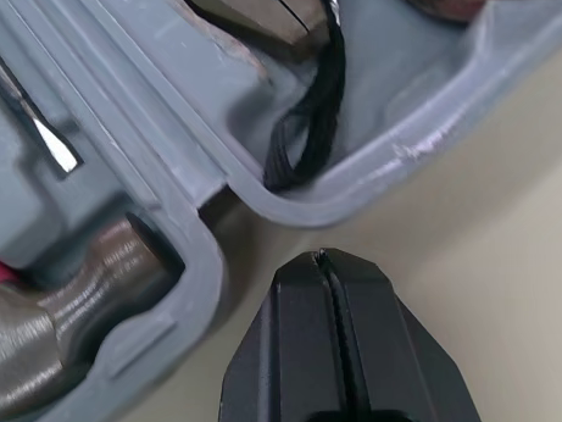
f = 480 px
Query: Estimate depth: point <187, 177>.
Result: In camera coordinates, point <187, 177> has a depth of 8.8 centimeters.
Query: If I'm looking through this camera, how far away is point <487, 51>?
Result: The estimated depth of point <487, 51> from the camera is 8.8 centimeters.
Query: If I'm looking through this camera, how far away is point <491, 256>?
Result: The z-distance from the camera to point <491, 256> is 9.7 centimeters.
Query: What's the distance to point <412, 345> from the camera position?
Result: The distance between the camera and point <412, 345> comes out to 6.7 centimeters.
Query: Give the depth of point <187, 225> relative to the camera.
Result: The photo places point <187, 225> at a depth of 8.7 centimeters.
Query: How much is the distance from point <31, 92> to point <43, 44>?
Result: The segment joining point <31, 92> and point <43, 44> has a length of 1.1 centimeters.
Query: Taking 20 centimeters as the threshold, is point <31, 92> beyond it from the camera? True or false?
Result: false
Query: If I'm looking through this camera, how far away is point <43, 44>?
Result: Point <43, 44> lies at roughly 10.3 centimeters from the camera.
